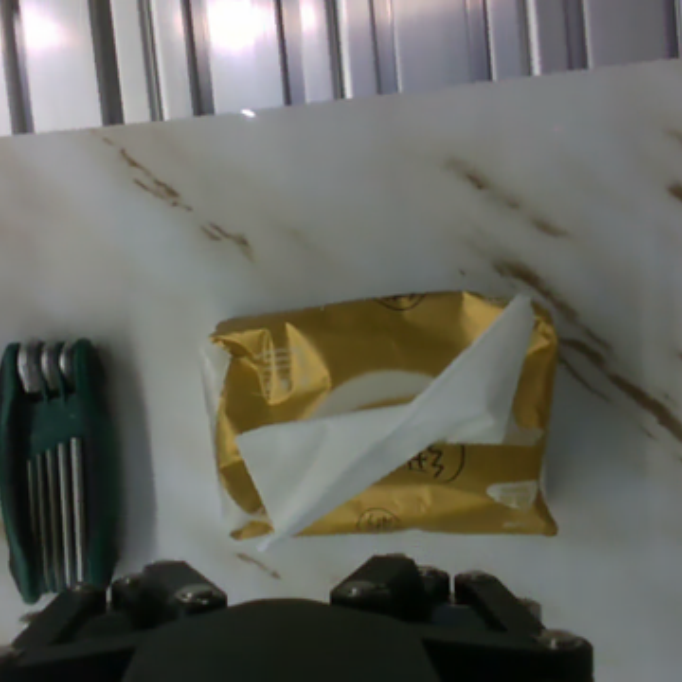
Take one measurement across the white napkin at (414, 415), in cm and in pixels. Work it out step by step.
Physical size ≈ 10.1 cm
Edges: (259, 493), (522, 362)
Size in pixels = √((522 - 259)² + (493 - 362)²) = 294 px
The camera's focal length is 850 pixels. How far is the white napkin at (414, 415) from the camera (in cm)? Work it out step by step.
Depth = focal length × physical size / size in pixels = 850 × 10.1 / 294 = 29.2 cm
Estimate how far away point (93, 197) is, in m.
0.371
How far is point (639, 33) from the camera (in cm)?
35.9
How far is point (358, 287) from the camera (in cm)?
36.8
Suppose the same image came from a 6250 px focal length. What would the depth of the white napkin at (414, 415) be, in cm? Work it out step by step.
Depth = focal length × physical size / size in pixels = 6250 × 10.1 / 294 = 214.7 cm
